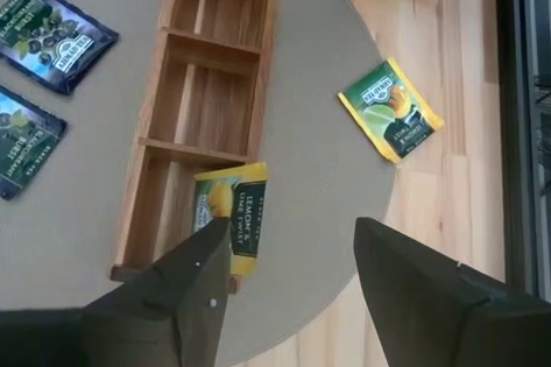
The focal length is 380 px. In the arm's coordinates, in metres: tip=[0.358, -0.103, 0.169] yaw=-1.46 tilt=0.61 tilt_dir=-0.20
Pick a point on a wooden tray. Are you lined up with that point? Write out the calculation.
Wooden tray: at (198, 132)
Where the gripper would land, going straight down: (240, 241)
Error right in the picture ≈ -0.024 m
Error up in the picture ≈ 0.081 m
Picture right, in the arm's axes = (cos(yaw), sin(yaw)) = (cos(-1.46), sin(-1.46)) = (0.111, -0.994)
Picture up, in the arm's axes = (-sin(yaw), cos(yaw)) = (0.994, 0.111)
Move = error right · picture right + error up · picture up = -0.024 · (0.111, -0.994) + 0.081 · (0.994, 0.111) = (0.078, 0.033) m
Target = tip + move = (0.358, -0.103) + (0.078, 0.033) = (0.436, -0.070) m
Length of the move = √(0.078² + 0.033²) = 0.085 m
Lined up (within 0.02 m)? 0.085 ≥ 0.02, so no
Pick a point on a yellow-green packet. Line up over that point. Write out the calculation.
Yellow-green packet: at (389, 110)
Where the gripper would land, going straight down: (240, 241)
Error right in the picture ≈ 0.135 m
Error up in the picture ≈ 0.113 m
Picture right, in the arm's axes = (cos(yaw), sin(yaw)) = (cos(-1.46), sin(-1.46)) = (0.111, -0.994)
Picture up, in the arm's axes = (-sin(yaw), cos(yaw)) = (0.994, 0.111)
Move = error right · picture right + error up · picture up = 0.135 · (0.111, -0.994) + 0.113 · (0.994, 0.111) = (0.127, -0.122) m
Target = tip + move = (0.358, -0.103) + (0.127, -0.122) = (0.485, -0.225) m
Length of the move = √(0.127² + (-0.122)²) = 0.176 m
Already lined up (within 0.02 m)? 0.176 ≥ 0.02, so no
